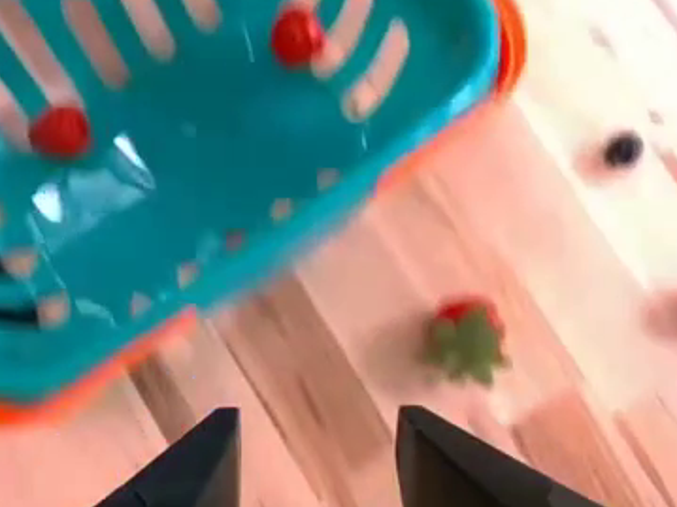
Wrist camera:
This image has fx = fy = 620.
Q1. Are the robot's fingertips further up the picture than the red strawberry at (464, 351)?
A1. No

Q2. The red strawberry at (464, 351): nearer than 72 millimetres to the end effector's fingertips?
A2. No

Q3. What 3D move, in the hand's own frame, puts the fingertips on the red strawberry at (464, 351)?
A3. 69 millimetres right, 41 millimetres down, 134 millimetres forward

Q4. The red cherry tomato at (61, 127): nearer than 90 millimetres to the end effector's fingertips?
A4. No

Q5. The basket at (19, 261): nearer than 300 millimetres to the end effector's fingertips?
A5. Yes

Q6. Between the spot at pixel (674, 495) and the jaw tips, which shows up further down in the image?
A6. The spot at pixel (674, 495)

